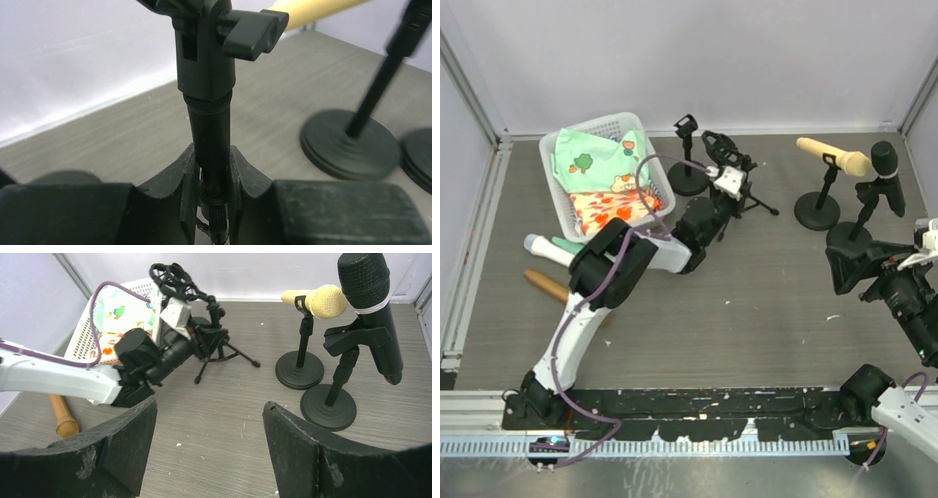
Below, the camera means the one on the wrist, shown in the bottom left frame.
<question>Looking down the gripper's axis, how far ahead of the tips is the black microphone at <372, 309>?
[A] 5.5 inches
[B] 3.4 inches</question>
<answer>[A] 5.5 inches</answer>
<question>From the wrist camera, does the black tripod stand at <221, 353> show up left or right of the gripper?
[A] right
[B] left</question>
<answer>[A] right</answer>
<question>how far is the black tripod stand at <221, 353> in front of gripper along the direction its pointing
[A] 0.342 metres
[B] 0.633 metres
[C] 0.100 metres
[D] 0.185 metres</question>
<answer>[A] 0.342 metres</answer>
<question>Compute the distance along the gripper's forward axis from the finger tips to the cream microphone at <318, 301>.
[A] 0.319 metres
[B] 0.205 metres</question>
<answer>[B] 0.205 metres</answer>
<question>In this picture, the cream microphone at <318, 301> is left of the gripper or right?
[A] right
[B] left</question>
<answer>[A] right</answer>
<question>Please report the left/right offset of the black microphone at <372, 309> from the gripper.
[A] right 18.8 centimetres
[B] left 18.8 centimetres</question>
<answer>[A] right 18.8 centimetres</answer>
